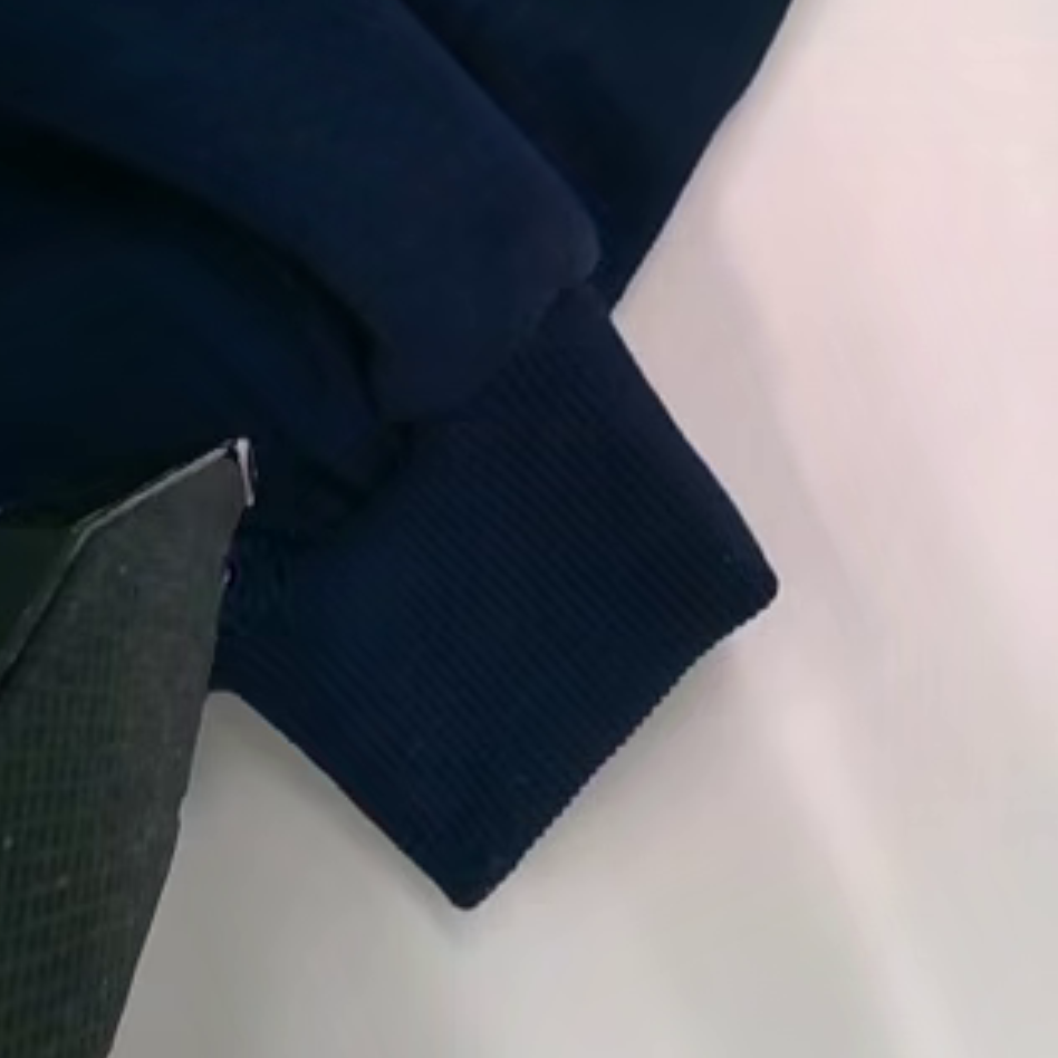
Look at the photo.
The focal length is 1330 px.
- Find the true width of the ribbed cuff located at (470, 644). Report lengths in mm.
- 39 mm.
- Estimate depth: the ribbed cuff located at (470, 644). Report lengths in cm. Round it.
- 15 cm.
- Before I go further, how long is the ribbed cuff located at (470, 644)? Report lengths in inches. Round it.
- 2 in.
